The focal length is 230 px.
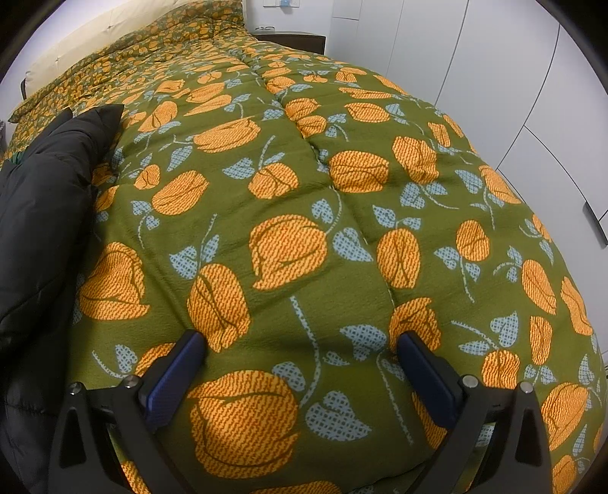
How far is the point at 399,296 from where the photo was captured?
95 mm

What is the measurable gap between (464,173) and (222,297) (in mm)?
169

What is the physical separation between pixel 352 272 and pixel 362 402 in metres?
0.05

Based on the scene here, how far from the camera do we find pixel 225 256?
0.326ft

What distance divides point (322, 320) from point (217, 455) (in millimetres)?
71

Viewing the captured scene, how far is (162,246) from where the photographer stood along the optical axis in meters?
0.10

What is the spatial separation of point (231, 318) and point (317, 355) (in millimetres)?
38

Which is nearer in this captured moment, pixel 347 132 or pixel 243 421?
pixel 243 421

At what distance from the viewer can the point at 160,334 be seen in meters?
0.09

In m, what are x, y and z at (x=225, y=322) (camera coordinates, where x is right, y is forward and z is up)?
(-0.031, 0.092, -0.025)

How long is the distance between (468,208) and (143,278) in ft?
0.60

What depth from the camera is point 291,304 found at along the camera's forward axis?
89 mm

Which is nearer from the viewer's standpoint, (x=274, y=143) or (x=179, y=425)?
(x=179, y=425)

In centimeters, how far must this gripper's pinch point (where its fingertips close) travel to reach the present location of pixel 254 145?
11.6

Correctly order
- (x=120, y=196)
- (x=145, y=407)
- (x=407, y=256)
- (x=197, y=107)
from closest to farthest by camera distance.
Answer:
1. (x=145, y=407)
2. (x=407, y=256)
3. (x=120, y=196)
4. (x=197, y=107)

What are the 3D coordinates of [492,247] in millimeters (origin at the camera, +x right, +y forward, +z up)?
(107, 97, 8)

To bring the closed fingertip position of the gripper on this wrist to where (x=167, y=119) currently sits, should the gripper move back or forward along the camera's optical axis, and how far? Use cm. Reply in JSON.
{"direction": "forward", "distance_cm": 3.8}

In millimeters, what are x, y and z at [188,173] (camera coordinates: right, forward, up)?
(-70, 127, 55)

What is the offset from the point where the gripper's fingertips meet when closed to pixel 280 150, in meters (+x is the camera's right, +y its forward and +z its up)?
(-0.013, 0.003, 0.106)

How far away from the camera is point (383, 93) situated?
0.540ft

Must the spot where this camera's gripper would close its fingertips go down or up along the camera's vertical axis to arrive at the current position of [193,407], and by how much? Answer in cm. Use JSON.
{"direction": "down", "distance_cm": 2.3}

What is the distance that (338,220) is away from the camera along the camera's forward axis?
0.352 feet

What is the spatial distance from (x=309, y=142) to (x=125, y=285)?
0.14m

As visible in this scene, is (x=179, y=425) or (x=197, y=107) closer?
(x=179, y=425)

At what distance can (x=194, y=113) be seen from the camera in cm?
16.5

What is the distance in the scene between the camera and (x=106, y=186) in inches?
5.29

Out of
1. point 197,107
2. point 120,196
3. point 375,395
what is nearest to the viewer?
point 375,395
